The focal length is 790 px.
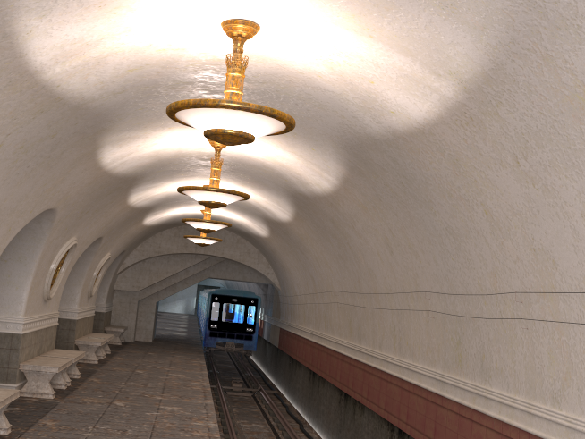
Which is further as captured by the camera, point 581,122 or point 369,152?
point 369,152

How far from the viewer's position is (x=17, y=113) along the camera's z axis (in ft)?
22.3

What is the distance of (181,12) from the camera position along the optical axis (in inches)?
233

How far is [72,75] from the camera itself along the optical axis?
6711 mm

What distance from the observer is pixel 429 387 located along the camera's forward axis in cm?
971

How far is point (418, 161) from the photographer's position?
25.2ft

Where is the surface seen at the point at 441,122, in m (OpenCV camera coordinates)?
(1.22, -0.79, 6.56)

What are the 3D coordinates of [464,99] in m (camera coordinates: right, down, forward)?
(1.27, -0.88, 5.90)

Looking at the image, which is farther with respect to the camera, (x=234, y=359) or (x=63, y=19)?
(x=234, y=359)

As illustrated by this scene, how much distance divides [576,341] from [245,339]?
2633 centimetres

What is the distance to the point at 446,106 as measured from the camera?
6.23 meters

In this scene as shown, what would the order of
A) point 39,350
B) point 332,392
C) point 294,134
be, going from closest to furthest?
point 294,134
point 39,350
point 332,392

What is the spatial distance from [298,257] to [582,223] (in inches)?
529

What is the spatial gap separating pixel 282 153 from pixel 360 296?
3.77 m

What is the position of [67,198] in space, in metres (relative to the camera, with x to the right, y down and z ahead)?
(-3.19, -0.30, 11.18)

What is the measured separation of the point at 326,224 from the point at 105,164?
164 inches

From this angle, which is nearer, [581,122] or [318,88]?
[581,122]

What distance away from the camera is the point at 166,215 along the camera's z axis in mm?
20863

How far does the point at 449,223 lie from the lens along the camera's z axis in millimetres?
8049

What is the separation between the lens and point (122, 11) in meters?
5.70

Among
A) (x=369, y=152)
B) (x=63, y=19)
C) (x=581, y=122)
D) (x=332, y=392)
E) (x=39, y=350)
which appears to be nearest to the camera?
(x=581, y=122)

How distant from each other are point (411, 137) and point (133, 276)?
19591mm

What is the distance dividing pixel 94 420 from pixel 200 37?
6.28 metres
